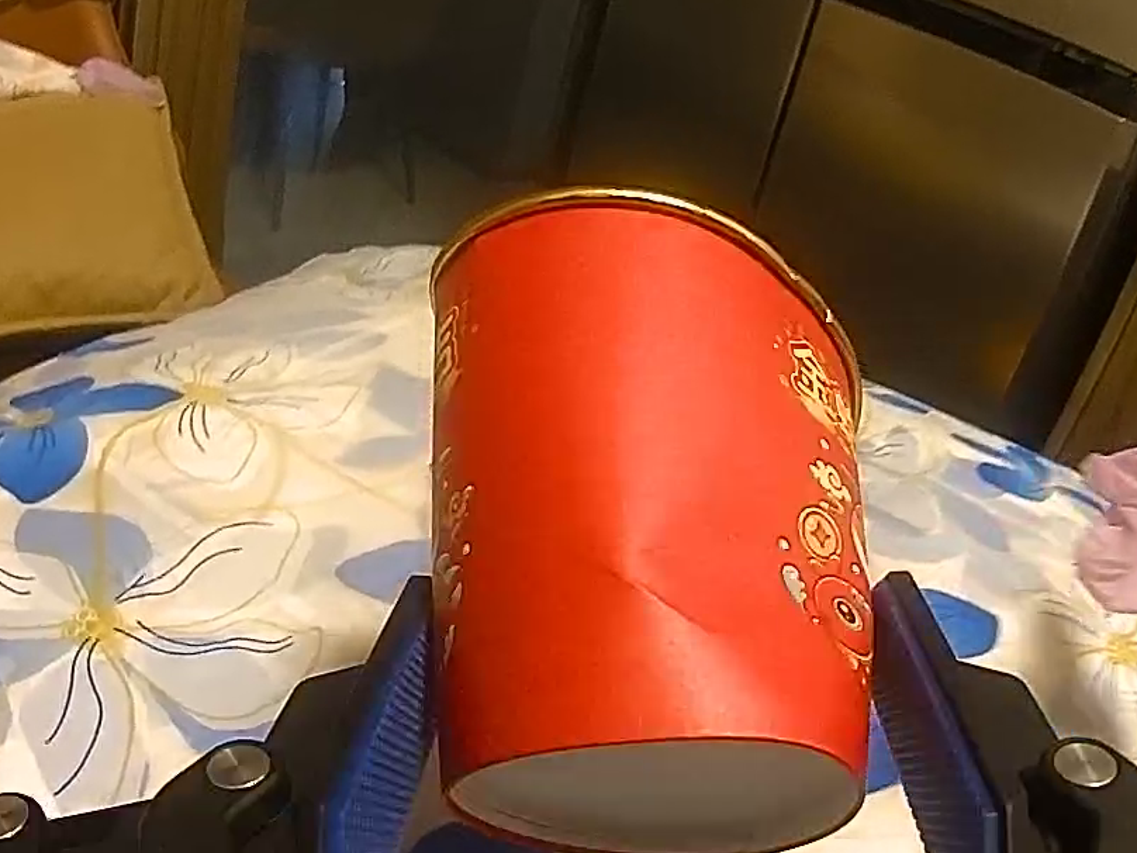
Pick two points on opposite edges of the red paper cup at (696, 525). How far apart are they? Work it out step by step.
True span: about 5.7 cm
Edge pixels: (434, 529), (863, 523)
Span in pixels = sqrt((863 - 434)^2 + (529 - 523)^2) = 429 px
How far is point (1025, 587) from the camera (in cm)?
31.2
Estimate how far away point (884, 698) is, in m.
0.105
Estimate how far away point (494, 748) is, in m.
0.084
